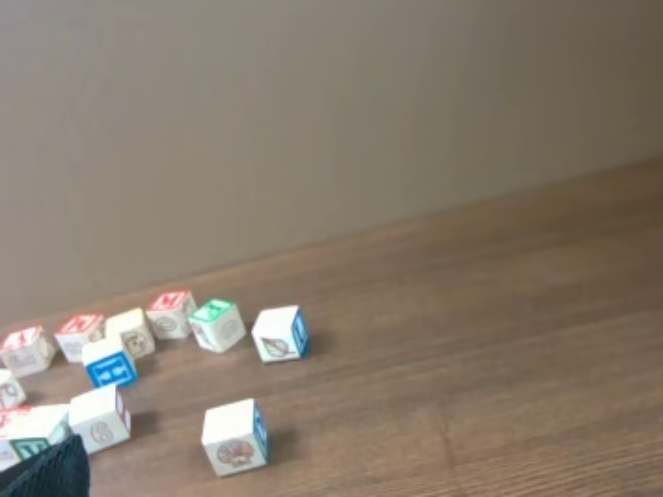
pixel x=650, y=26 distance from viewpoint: 56.9 centimeters
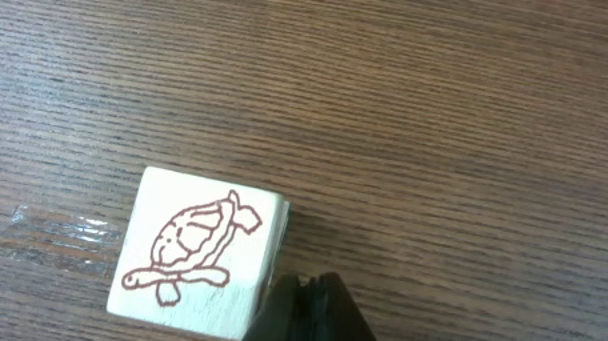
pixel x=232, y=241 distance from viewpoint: 8.9 centimeters
